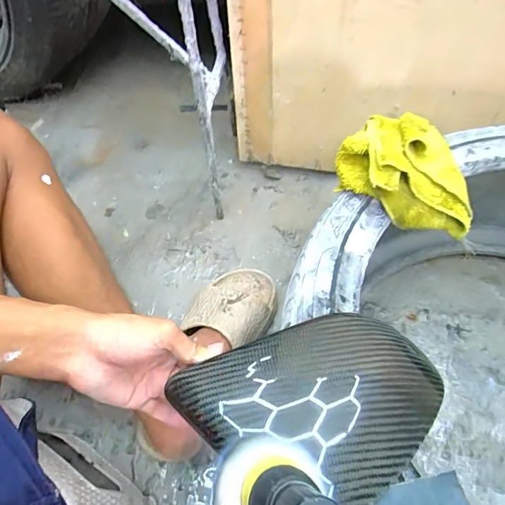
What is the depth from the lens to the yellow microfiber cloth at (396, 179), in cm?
48.4
